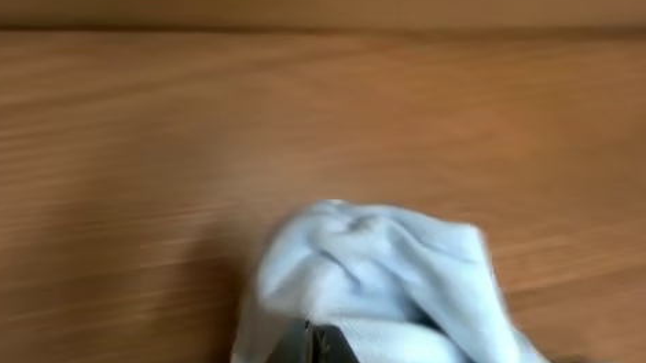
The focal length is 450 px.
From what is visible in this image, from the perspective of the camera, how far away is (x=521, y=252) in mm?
264

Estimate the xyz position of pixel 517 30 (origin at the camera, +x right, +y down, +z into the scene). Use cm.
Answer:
(12.8, -9.9, 29.3)

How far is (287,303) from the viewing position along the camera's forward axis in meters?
0.15

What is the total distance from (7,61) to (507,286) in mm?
288

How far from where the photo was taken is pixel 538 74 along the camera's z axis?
295mm

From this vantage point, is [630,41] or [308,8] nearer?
[308,8]

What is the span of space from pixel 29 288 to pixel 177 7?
0.479 feet

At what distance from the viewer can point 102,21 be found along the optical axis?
22.1 centimetres

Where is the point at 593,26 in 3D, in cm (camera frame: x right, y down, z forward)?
(18.3, -10.5, 30.3)

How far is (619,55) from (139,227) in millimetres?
337

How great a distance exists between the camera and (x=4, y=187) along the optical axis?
20.0 cm

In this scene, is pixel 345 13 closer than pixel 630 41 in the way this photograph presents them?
Yes

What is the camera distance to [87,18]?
0.22 m

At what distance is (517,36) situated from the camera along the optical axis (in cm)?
29.7

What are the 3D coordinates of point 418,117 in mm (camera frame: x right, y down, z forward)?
(56, -38, 264)

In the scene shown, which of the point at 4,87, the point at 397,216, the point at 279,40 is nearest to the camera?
the point at 397,216

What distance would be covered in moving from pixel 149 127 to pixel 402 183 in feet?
0.45

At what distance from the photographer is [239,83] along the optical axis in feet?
0.79

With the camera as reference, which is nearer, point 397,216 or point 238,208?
point 397,216

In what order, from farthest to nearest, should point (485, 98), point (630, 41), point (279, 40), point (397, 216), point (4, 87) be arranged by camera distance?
point (630, 41)
point (485, 98)
point (279, 40)
point (4, 87)
point (397, 216)

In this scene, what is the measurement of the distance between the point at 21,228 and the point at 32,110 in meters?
0.06

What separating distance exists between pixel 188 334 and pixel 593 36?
1.070 feet

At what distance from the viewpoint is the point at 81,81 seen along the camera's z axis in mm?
219
